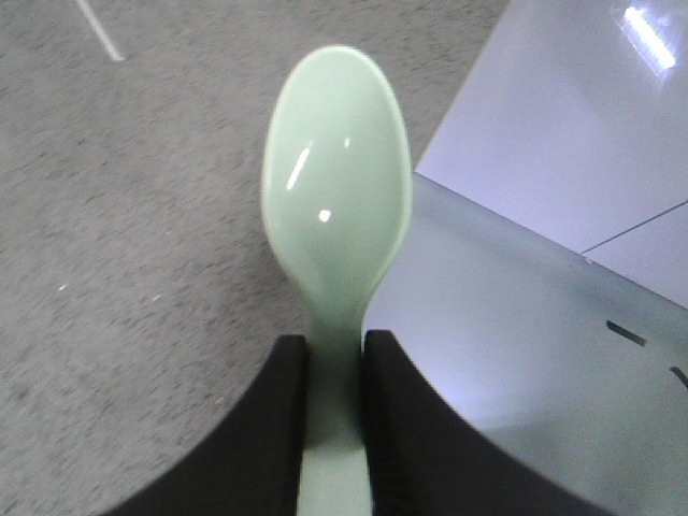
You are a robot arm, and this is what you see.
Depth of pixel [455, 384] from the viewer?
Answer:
114.7 cm
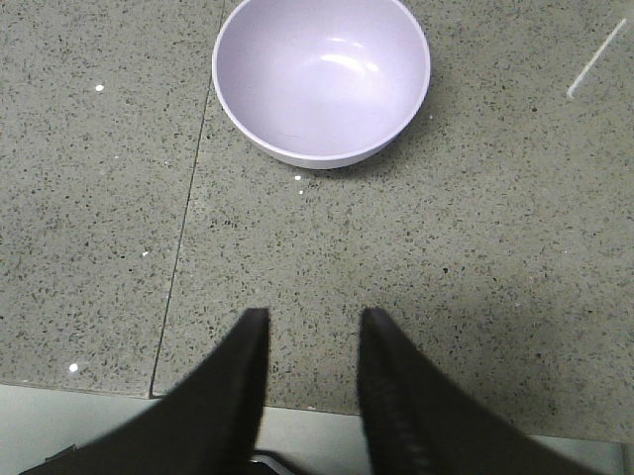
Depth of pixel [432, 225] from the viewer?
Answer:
33.0 cm
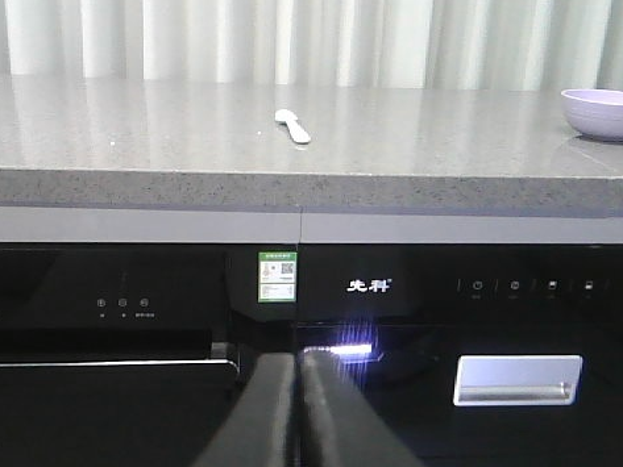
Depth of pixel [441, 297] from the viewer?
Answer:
79.7 cm
